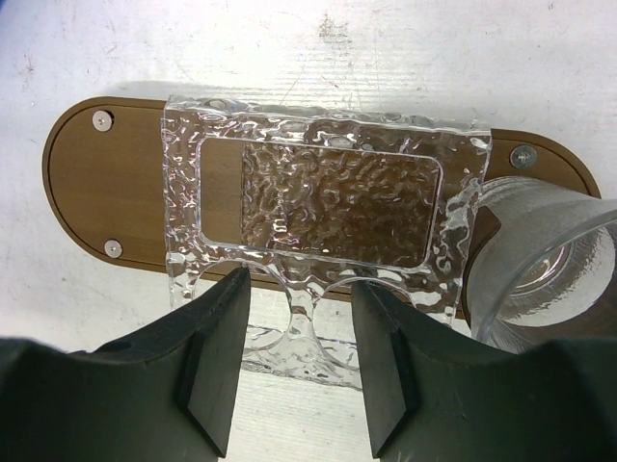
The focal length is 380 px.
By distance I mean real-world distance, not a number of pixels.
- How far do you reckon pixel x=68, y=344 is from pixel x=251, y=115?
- 28 cm
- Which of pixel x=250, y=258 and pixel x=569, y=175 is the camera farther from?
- pixel x=569, y=175
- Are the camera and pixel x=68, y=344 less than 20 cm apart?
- no
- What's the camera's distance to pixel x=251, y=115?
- 12 cm
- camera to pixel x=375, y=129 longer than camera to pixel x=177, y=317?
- yes
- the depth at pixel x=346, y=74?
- 21 cm
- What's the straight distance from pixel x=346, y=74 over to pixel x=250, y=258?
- 13 cm
